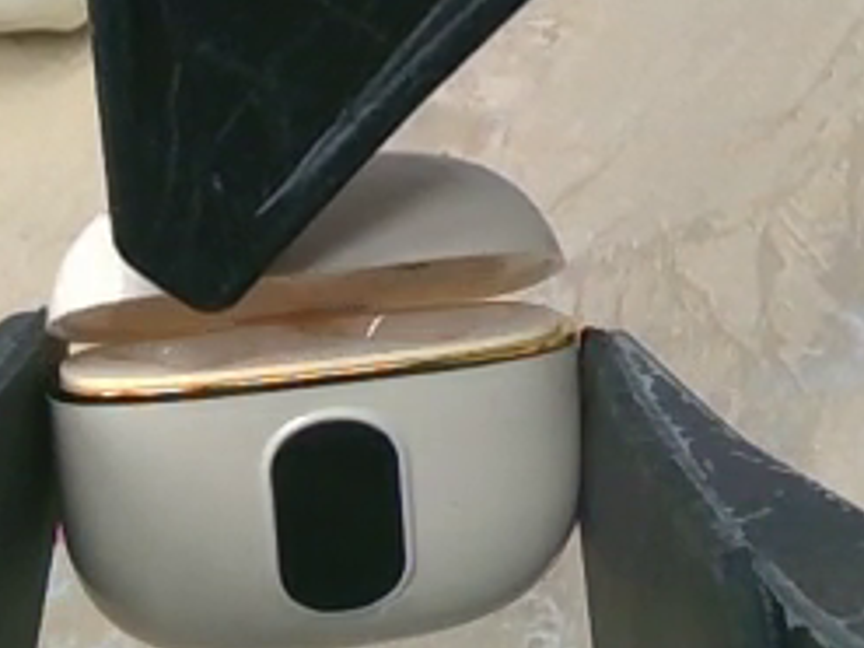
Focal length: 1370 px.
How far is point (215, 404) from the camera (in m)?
0.126
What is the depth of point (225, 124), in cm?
12.0
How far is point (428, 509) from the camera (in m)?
0.129
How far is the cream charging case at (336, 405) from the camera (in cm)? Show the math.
True size ~ 5.0 cm
Opposite edges: (58, 452), (575, 365)
Size in the image = sqrt((575 - 58)**2 + (452 - 365)**2) = 524 px
Depth = focal length * true size / size in the image = 1370 * 5.0 / 524 = 13.1 cm
